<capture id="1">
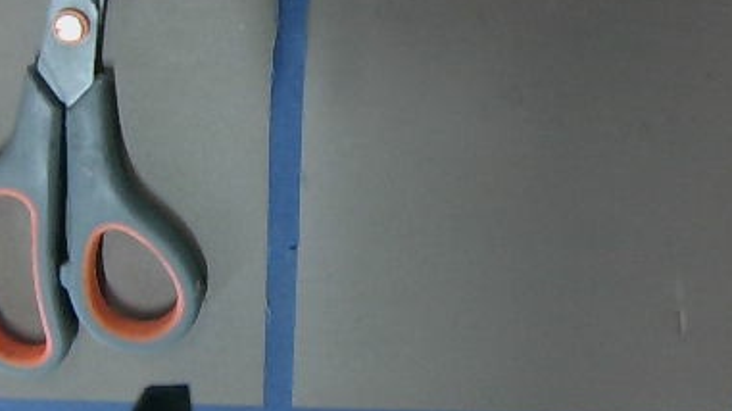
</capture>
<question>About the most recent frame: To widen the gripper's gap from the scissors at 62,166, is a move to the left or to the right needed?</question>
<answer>Right.</answer>
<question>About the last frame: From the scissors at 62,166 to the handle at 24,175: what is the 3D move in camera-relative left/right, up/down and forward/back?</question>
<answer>1.1 cm to the left, 0.3 cm down, 0.3 cm back.</answer>
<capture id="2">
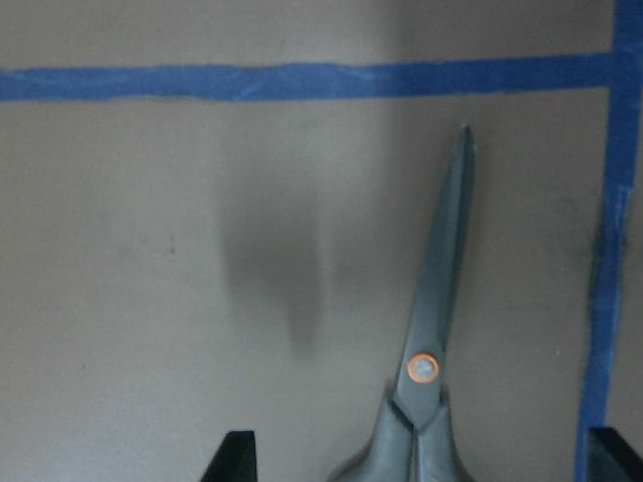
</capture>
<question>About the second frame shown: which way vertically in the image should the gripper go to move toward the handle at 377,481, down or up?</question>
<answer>Down.</answer>
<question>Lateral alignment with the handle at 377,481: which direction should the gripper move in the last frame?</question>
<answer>Left.</answer>
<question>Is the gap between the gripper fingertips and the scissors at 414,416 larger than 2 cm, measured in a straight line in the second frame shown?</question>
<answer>Yes.</answer>
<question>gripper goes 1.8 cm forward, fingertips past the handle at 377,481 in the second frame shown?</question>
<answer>No.</answer>
